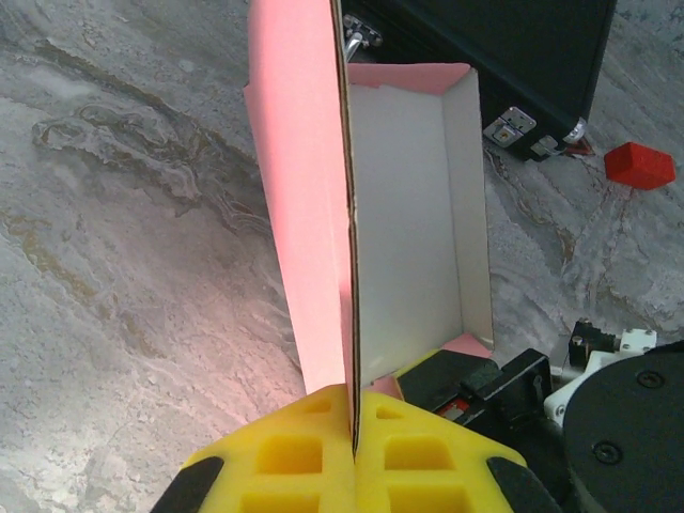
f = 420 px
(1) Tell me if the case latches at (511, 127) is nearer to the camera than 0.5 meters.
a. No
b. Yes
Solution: b. Yes
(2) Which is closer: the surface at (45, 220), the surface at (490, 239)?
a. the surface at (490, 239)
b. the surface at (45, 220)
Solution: b. the surface at (45, 220)
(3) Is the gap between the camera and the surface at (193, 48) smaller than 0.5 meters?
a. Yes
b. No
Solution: a. Yes
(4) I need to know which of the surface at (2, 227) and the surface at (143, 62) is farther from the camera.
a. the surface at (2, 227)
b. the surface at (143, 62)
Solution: b. the surface at (143, 62)
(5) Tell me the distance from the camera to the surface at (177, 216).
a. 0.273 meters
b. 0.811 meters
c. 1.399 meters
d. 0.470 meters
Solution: a. 0.273 meters
